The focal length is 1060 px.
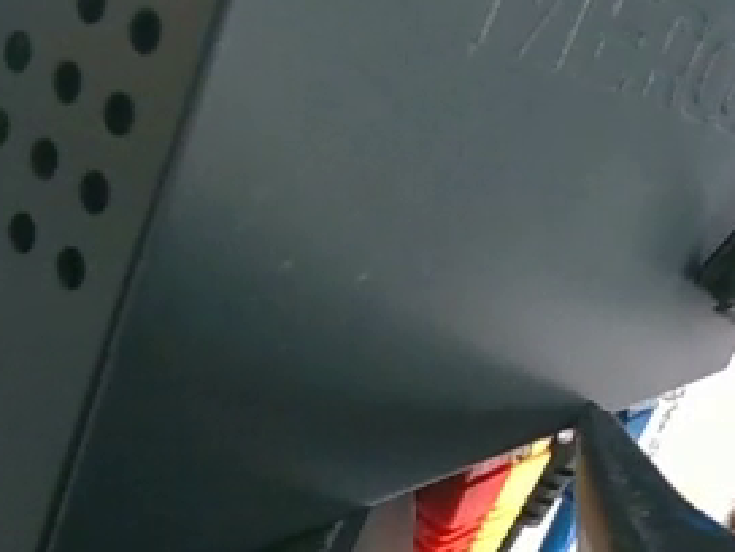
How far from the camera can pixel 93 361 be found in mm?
66

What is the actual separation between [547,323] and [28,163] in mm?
63

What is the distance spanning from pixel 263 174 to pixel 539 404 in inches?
2.61

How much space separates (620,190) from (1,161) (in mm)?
67

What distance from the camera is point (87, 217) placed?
0.065m

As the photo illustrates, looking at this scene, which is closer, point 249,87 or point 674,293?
point 249,87

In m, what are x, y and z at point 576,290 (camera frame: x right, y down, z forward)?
(0.024, 0.002, 0.117)

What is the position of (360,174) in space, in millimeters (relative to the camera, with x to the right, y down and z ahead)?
(0, -7, 76)

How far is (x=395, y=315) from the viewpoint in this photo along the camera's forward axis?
89mm

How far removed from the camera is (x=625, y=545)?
0.090 m

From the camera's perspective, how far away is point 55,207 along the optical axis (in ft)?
0.218

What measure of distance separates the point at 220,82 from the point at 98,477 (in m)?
0.027

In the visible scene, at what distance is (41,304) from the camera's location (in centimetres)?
6.8

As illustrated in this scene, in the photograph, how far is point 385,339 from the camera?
0.294 feet

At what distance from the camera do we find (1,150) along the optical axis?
69 mm

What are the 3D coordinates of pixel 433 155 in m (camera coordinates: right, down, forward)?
(0.005, -0.009, 0.082)

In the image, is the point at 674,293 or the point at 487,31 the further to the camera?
the point at 674,293

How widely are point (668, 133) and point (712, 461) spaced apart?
28.6 centimetres

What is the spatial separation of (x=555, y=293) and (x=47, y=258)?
6.1 cm

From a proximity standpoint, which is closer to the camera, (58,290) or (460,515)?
(58,290)

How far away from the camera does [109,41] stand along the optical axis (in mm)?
64
